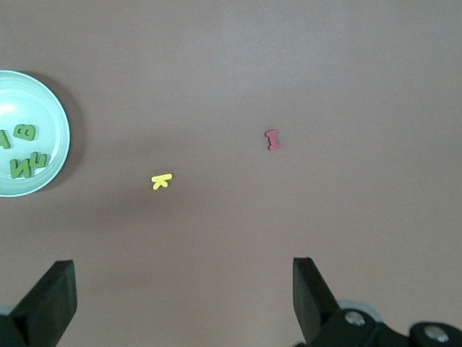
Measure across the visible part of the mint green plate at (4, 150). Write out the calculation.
True span ≈ 19.6 cm
Opposite edges: (4, 71), (4, 196)
Apparent span = 196 - 71 = 125 px
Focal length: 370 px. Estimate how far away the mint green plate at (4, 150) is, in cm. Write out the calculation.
Depth = focal length × true span / apparent span = 370 × 19.6 / 125 = 58.0 cm
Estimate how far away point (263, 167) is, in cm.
61.5
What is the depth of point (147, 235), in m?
0.621
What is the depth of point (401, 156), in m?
0.622
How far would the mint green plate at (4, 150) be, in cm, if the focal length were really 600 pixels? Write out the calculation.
Depth = focal length × true span / apparent span = 600 × 19.6 / 125 = 94.1 cm
